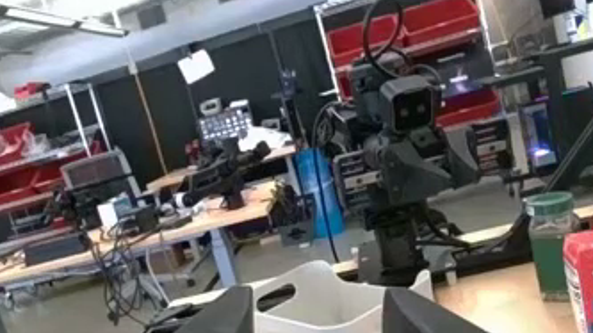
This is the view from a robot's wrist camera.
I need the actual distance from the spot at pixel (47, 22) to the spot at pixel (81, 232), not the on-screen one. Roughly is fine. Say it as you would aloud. three hundred centimetres
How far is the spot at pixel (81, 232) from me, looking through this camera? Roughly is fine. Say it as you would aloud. two hundred twenty-five centimetres
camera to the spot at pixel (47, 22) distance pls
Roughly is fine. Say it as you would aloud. four hundred sixty-three centimetres
